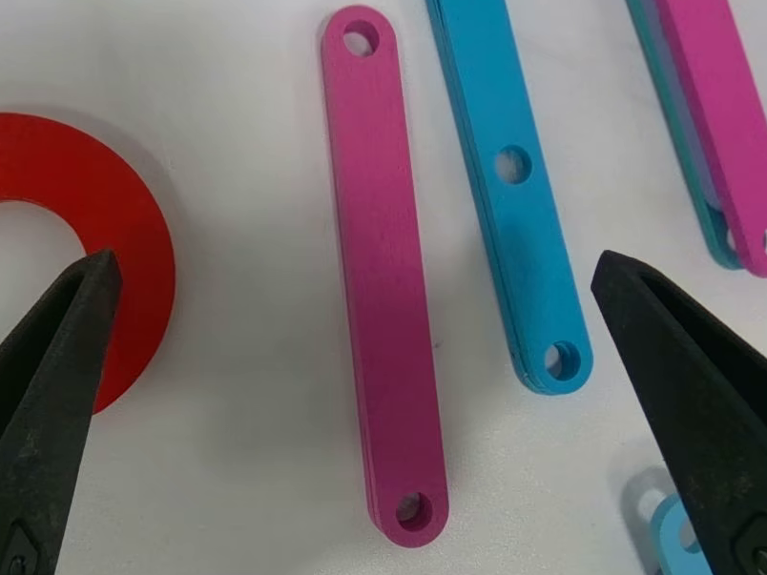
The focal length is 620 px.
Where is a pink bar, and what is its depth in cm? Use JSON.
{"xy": [384, 273], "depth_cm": 14.9}
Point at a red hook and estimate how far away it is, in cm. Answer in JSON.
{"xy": [93, 189], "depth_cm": 13.5}
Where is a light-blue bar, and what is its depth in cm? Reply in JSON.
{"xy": [507, 179], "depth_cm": 16.4}
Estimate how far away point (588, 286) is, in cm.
16.9
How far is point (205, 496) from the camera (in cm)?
14.1
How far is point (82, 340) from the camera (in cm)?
9.9
